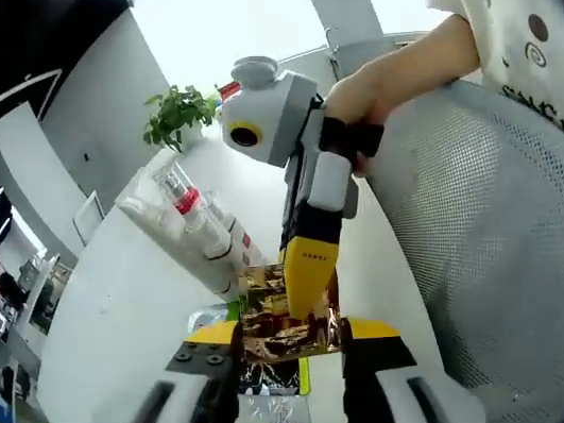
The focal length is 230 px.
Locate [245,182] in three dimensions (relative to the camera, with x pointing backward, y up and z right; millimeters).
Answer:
(-481, 64, -79)

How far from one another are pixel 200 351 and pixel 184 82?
2.73 metres

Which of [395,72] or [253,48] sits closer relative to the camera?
[395,72]

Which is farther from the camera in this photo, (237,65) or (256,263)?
(256,263)

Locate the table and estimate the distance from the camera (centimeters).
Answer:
[122,314], 32.6 centimeters

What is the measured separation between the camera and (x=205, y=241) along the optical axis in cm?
20.1

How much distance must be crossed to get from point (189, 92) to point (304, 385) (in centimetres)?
116.0

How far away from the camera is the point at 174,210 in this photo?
20.1 cm

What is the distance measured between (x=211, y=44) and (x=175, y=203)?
250.3 centimetres

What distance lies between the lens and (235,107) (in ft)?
0.49

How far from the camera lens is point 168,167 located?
0.22m

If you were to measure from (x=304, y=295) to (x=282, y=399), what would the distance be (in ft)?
0.43

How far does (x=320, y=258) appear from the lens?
0.12m

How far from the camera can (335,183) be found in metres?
0.12

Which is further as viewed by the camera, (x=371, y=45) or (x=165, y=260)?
(x=371, y=45)

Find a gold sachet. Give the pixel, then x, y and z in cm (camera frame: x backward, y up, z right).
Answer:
(284, 322), at (-11.7, -6.3, 0.1)

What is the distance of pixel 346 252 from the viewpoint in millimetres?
252

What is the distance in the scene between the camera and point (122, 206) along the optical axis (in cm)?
14.2

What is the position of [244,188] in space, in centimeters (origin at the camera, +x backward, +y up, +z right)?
(-46.1, 4.8, -7.7)
